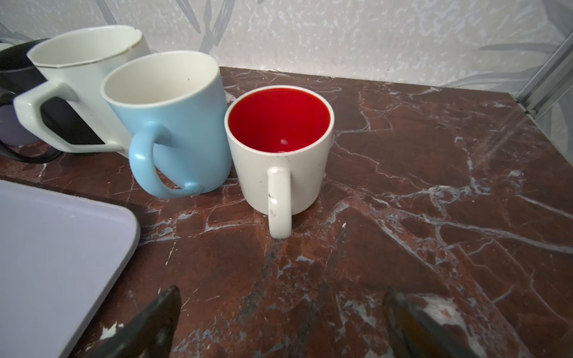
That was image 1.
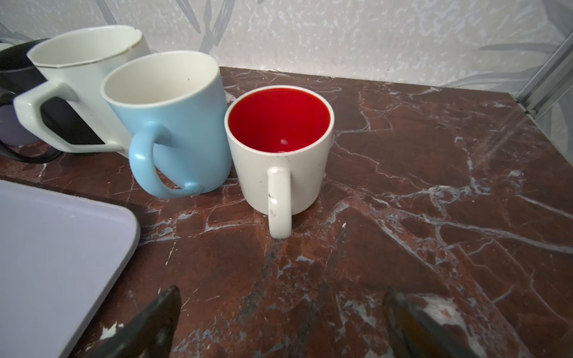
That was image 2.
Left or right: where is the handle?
left

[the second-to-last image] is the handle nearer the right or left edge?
left

